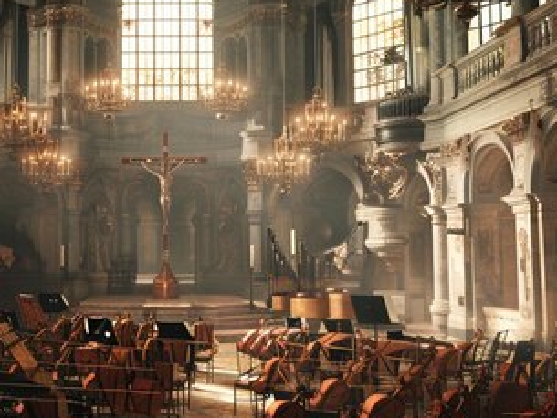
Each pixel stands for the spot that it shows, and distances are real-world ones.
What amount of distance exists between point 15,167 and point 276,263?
340 inches

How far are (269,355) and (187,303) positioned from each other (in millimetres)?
8287

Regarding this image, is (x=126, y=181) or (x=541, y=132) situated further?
(x=126, y=181)

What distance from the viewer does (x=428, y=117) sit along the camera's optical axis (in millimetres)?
20222

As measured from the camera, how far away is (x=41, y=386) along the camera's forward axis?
7556mm

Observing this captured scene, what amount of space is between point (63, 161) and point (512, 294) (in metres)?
11.3

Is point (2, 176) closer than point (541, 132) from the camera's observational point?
No

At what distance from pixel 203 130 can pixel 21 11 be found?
7.39m

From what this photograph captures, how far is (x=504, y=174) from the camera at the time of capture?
61.7 feet

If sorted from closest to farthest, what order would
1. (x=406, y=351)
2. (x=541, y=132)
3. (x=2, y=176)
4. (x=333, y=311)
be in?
(x=406, y=351)
(x=541, y=132)
(x=333, y=311)
(x=2, y=176)

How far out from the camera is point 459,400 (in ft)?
24.3

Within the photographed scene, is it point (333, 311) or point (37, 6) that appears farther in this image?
point (37, 6)

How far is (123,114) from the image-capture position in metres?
24.8

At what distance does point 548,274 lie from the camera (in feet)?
51.6

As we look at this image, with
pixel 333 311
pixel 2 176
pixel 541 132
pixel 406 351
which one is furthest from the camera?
pixel 2 176

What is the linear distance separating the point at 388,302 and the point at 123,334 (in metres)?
11.2

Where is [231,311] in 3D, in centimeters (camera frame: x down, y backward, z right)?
(282, -2125, -133)

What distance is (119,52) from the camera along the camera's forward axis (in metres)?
25.8

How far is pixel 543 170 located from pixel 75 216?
14.0 m

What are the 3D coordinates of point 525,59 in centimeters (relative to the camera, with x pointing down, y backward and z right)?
(-288, -1544, 465)

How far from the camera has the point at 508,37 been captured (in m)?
16.1

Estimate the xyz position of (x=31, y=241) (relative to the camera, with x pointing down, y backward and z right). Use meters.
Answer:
(1.06, -23.45, -7.79)

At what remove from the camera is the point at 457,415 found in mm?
6920
